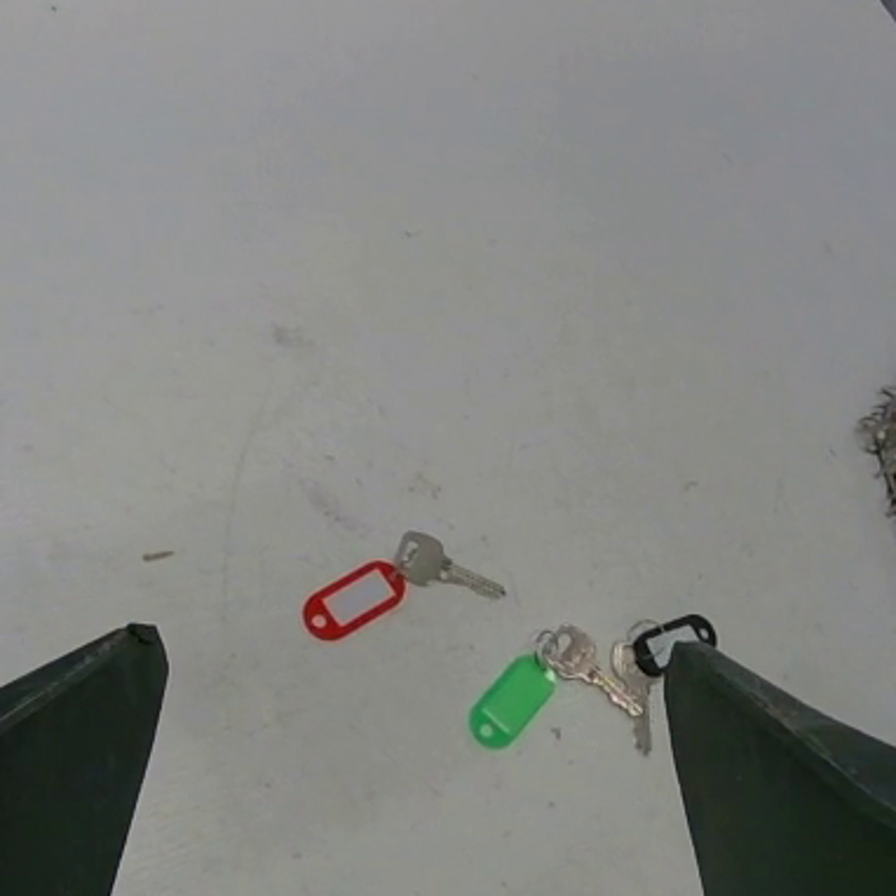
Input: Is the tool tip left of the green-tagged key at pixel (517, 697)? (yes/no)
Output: Yes
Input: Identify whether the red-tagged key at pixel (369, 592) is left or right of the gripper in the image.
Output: Left
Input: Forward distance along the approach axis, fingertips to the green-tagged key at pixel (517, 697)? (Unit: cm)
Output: About 12.3 centimeters
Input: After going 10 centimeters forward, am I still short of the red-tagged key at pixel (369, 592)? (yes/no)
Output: Yes
